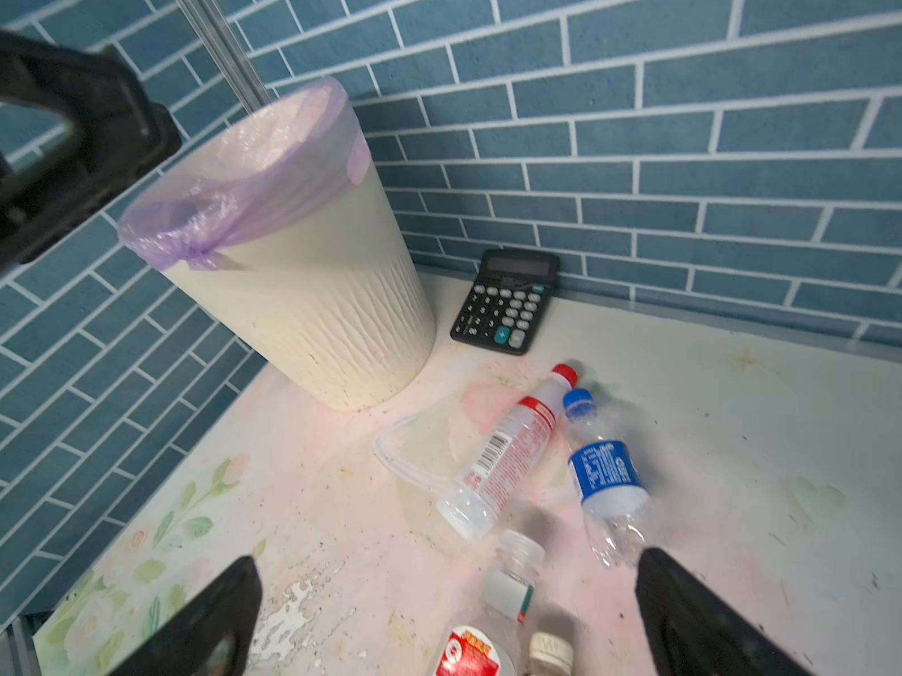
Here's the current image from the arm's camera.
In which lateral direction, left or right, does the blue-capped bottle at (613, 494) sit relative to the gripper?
Right for the blue-capped bottle at (613, 494).
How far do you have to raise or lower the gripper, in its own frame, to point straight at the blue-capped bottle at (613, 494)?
Go 15.0 centimetres down.
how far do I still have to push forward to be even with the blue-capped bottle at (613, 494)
16.9 centimetres forward.
